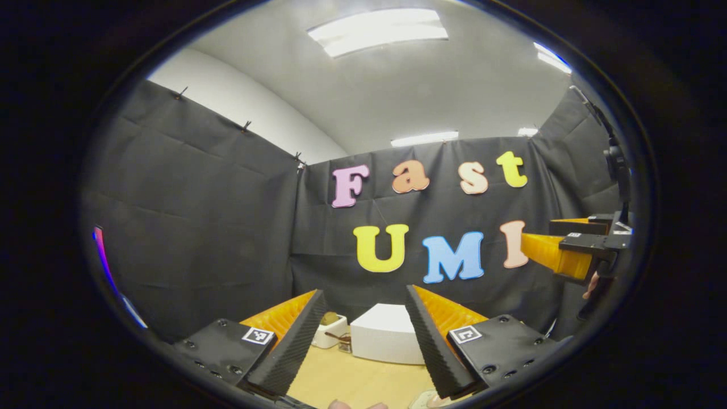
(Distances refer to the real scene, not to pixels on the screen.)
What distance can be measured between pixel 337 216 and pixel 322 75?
196.9cm

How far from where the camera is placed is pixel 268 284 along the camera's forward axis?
995 mm

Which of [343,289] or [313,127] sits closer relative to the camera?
[343,289]

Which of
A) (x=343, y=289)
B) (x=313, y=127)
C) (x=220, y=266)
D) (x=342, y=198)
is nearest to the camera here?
(x=220, y=266)

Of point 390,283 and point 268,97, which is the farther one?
point 268,97

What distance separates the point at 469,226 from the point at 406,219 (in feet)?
1.332

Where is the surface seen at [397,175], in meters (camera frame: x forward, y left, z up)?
(1.193, -0.225, 0.262)

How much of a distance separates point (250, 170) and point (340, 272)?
1016 millimetres

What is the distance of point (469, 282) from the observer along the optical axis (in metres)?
0.872

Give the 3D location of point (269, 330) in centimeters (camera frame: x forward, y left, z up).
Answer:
(7.1, 5.4, -7.9)

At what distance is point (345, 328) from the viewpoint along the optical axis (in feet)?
2.561

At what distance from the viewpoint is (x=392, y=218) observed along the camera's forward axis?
1126mm

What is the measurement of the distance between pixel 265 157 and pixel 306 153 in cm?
117.9

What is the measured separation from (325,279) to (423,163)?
1108mm

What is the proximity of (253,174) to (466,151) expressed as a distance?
154.6 centimetres

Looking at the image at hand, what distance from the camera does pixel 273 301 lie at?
0.971 metres

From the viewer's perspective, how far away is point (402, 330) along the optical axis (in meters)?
0.531

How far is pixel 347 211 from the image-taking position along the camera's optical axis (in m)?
1.236

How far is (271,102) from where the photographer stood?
1.723 m

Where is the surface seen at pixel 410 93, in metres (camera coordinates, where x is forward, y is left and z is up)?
(1.901, -0.627, 1.771)

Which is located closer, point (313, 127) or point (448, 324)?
point (448, 324)

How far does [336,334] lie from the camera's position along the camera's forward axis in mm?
699

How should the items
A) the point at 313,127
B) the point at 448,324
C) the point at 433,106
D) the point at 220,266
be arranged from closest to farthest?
the point at 448,324, the point at 220,266, the point at 433,106, the point at 313,127
